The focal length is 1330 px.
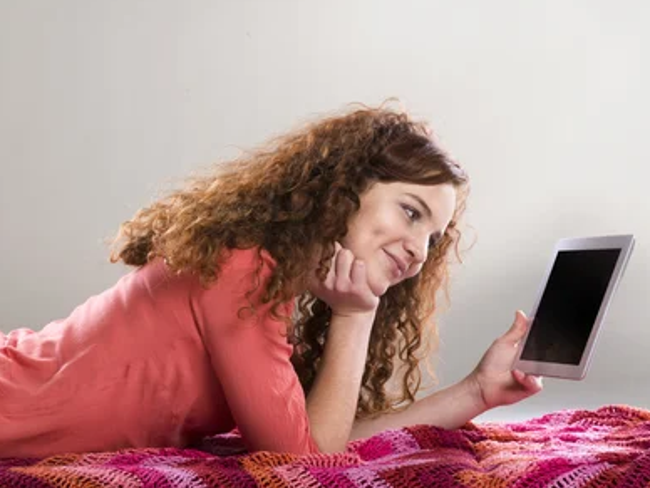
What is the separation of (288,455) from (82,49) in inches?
98.0

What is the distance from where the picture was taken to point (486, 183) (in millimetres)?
4362

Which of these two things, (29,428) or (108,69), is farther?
(108,69)

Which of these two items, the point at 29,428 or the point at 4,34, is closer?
the point at 29,428

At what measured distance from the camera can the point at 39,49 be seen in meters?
4.26

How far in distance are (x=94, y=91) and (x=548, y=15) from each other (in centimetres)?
151

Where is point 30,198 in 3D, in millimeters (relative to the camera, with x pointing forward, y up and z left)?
(4219, 142, 925)

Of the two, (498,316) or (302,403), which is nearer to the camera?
(302,403)

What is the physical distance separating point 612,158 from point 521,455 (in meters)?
2.32

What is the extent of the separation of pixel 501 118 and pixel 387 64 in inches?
16.3

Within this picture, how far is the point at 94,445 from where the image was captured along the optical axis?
2.25 m

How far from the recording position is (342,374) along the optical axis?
2.30m

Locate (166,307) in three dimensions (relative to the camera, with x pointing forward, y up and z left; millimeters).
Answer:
(2208, -105, 261)

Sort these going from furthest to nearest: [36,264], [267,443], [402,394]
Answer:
[36,264] → [402,394] → [267,443]

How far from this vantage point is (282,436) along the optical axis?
2.14 metres

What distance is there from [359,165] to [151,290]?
43 cm

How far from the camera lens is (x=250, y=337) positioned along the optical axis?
2.13 m

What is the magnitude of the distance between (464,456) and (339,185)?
511mm

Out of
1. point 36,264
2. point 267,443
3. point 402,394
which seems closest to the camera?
point 267,443

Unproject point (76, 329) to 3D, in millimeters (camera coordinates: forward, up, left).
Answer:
(2244, -143, 417)

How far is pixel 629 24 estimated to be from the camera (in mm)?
4441

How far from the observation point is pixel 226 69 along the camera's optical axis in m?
4.31

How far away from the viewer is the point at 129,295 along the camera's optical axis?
2.24 meters
